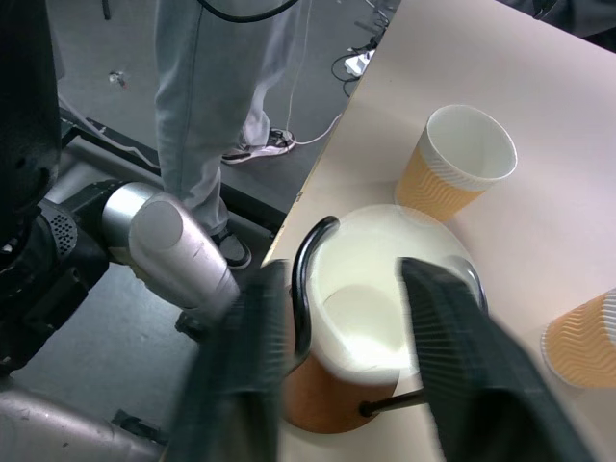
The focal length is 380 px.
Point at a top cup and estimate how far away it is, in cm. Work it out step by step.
Pixel: (465, 153)
Edge pixels: (436, 218), (485, 114)
Apparent size = √((485 − 436)² + (218 − 114)²) = 115 px
True size ≈ 8.8 cm
Distance = focal length × true size ÷ apparent size = 380 × 8.8 ÷ 115 = 29.1 cm
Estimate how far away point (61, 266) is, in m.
0.30
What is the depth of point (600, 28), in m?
0.86
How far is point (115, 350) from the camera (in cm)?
94.5
